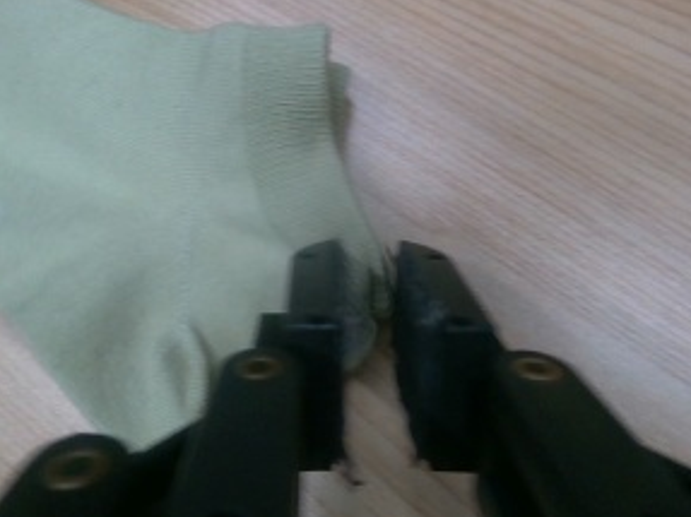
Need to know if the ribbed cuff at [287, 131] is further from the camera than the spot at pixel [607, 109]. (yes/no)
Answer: no
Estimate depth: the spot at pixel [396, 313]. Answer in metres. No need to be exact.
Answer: 0.09 metres
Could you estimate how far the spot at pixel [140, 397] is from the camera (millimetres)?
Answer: 97 millimetres
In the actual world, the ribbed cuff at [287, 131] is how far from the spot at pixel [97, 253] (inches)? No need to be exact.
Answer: 2 inches
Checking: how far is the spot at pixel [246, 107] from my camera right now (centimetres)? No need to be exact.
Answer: 11 centimetres
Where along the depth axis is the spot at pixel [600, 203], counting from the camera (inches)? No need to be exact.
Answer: 5 inches
